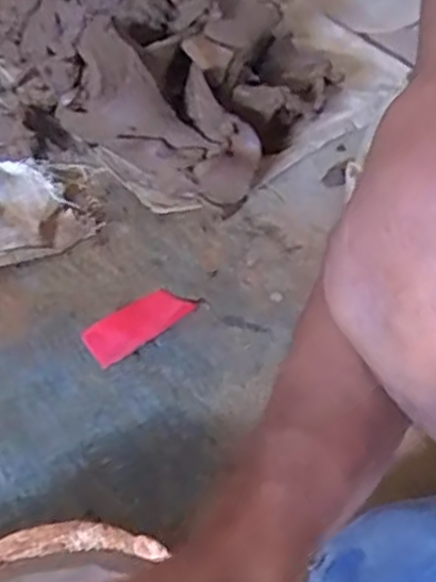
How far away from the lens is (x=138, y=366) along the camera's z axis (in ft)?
2.155

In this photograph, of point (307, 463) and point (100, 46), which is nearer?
point (307, 463)

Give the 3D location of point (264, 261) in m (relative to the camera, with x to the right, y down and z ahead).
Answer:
(0.049, -0.032, 0.755)

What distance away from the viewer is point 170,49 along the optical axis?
82.5 centimetres

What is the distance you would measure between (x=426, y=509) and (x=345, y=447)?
240mm

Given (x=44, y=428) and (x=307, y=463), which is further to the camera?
(x=44, y=428)

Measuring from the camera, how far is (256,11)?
0.844 metres

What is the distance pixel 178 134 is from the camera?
79.0 cm

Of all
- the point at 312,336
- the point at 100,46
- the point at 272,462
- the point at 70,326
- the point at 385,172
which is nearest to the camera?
the point at 385,172

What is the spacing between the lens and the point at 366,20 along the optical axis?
103.9 centimetres

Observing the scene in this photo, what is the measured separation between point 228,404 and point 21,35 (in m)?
0.586

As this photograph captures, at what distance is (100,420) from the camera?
0.620 meters

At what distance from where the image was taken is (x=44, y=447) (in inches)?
23.44

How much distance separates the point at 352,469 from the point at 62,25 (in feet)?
2.344

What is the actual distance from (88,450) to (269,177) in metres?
0.394

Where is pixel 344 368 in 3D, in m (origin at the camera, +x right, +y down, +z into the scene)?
(0.064, 0.040, 0.367)

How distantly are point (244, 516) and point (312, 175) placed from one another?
0.603m

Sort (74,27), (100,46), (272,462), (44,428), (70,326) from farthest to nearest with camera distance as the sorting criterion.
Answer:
1. (74,27)
2. (100,46)
3. (70,326)
4. (44,428)
5. (272,462)

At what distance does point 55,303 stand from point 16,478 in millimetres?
185

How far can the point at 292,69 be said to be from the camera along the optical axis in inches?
35.54

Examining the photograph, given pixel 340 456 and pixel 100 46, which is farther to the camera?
pixel 100 46

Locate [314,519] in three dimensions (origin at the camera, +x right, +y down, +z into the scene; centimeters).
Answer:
(4.1, 9.8, 30.7)

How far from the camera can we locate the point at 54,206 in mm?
759
